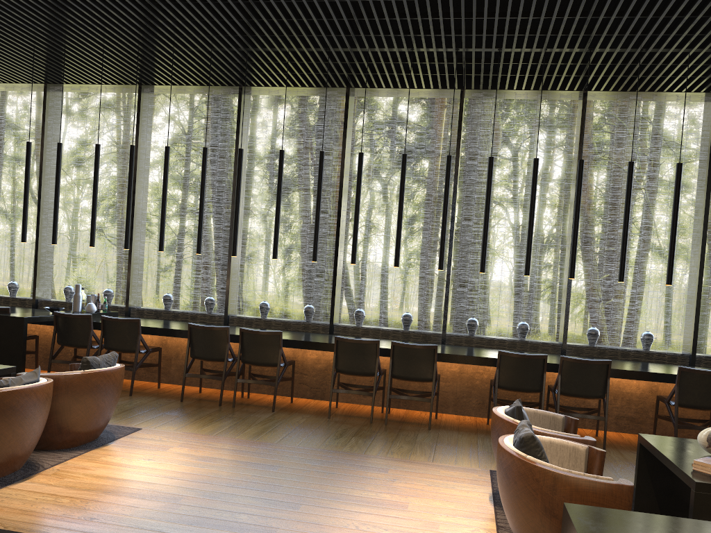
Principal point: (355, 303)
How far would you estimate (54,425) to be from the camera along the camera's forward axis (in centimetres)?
440

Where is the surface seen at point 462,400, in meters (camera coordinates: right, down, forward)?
(1.18, 1.08, 6.75)

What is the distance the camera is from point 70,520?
10.8 ft

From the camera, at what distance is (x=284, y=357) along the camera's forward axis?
6.42 metres

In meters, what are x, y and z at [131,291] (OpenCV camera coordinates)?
(-3.21, -0.16, 8.81)

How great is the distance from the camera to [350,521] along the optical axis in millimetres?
3542

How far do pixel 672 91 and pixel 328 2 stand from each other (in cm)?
440

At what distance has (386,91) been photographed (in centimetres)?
810

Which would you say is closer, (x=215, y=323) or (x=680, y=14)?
(x=680, y=14)

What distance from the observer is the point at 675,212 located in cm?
634

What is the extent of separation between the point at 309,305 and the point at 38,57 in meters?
4.68

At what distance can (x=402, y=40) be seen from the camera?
7.02 metres

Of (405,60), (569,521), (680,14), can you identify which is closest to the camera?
(569,521)

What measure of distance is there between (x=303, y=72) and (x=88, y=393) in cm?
510

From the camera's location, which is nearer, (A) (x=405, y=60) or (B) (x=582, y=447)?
(B) (x=582, y=447)

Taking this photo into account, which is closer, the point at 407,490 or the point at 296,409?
the point at 407,490

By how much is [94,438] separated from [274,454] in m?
1.40

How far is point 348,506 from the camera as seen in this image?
12.4 feet

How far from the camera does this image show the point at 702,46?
243 inches

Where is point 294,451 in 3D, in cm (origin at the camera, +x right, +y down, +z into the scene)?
(-48, 118, 489)

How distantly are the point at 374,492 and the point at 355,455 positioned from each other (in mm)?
841

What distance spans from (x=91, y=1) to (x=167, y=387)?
4124mm

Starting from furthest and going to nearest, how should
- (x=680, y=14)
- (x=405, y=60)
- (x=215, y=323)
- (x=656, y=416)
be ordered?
1. (x=215, y=323)
2. (x=405, y=60)
3. (x=656, y=416)
4. (x=680, y=14)
